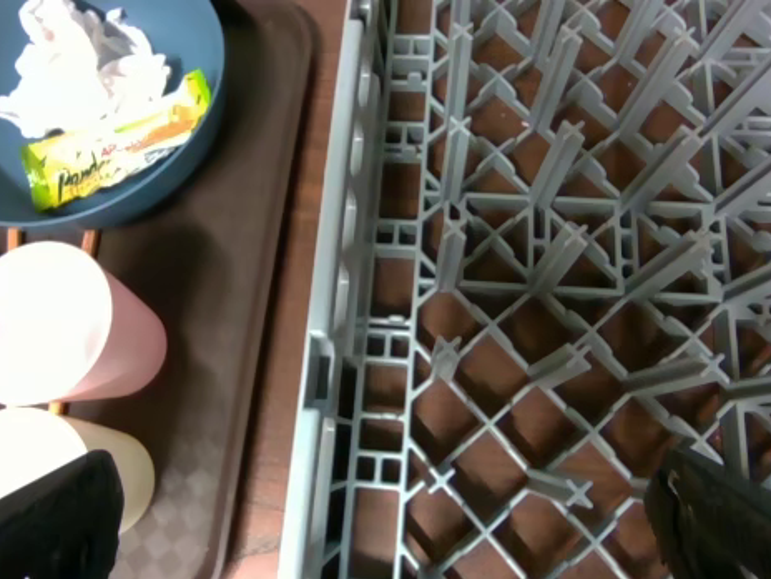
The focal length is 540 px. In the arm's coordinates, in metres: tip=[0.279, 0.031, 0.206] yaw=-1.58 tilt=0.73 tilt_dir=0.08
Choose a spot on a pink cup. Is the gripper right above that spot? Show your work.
Pink cup: at (60, 338)
Going straight down, the gripper lands at: (406, 475)
Offset right in the picture: about -0.156 m
Offset up in the picture: about 0.059 m
Picture right, in the arm's axes = (cos(yaw), sin(yaw)) = (cos(-1.58), sin(-1.58)) = (-0.009, -1.000)
Picture up, in the arm's axes = (-sin(yaw), cos(yaw)) = (1.000, -0.009)
Move = offset right * picture right + offset up * picture up = -0.156 * (-0.009, -1.000) + 0.059 * (1.000, -0.009) = (0.060, 0.155) m
New position = tip + move = (0.279, 0.031) + (0.060, 0.155) = (0.339, 0.186) m
Length of the move = sqrt(0.060^2 + 0.155^2) = 0.166 m
Lined up (within 0.02 m)? 0.166 >= 0.02, so no
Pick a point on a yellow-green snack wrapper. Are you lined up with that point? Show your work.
Yellow-green snack wrapper: at (83, 160)
Going straight down, the gripper lands at: (406, 475)
Offset right in the picture: about -0.204 m
Offset up in the picture: about 0.187 m
Picture right, in the arm's axes = (cos(yaw), sin(yaw)) = (cos(-1.58), sin(-1.58)) = (-0.009, -1.000)
Picture up, in the arm's axes = (-sin(yaw), cos(yaw)) = (1.000, -0.009)
Move = offset right * picture right + offset up * picture up = -0.204 * (-0.009, -1.000) + 0.187 * (1.000, -0.009) = (0.189, 0.202) m
New position = tip + move = (0.279, 0.031) + (0.189, 0.202) = (0.468, 0.233) m
Length of the move = sqrt(0.189^2 + 0.202^2) = 0.277 m
Lined up (within 0.02 m)? 0.277 >= 0.02, so no
